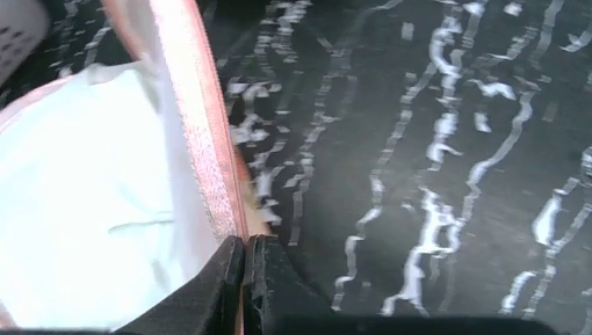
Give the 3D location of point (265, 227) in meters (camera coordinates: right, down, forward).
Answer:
(-0.018, 0.036, 0.297)

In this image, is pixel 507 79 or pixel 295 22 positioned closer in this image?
pixel 507 79

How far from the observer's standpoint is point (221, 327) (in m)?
0.089

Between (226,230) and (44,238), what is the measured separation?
0.621 feet

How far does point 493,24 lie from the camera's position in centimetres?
29.3

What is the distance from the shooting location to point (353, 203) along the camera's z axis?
29.4 centimetres

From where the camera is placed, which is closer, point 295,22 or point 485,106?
point 485,106

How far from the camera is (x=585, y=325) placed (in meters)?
0.264

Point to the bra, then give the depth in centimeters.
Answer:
(72, 228), 28.7 centimeters

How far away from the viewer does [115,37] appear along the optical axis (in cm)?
33.5

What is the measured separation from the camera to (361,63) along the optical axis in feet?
0.997

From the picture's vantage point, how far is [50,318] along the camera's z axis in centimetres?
27.6

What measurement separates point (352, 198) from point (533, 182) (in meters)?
0.098

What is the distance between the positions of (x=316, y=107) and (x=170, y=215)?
0.352 feet

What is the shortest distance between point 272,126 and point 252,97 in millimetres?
23

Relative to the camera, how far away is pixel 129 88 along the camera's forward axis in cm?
28.4

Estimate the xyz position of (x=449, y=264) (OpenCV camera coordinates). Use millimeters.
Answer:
(85, 54, 280)
